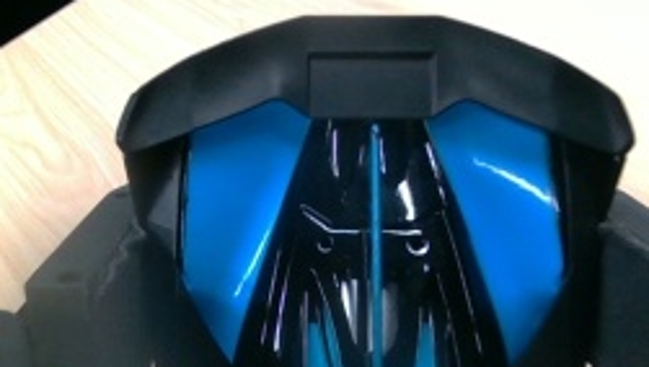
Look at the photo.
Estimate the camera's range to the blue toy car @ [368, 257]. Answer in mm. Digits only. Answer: 72
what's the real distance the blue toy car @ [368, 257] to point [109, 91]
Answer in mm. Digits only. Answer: 391
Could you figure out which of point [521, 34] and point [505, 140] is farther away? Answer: point [521, 34]
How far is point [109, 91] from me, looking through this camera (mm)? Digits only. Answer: 417
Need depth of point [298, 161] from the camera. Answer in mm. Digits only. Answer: 72
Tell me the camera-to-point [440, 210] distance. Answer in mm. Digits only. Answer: 73
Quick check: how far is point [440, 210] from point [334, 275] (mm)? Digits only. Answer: 16
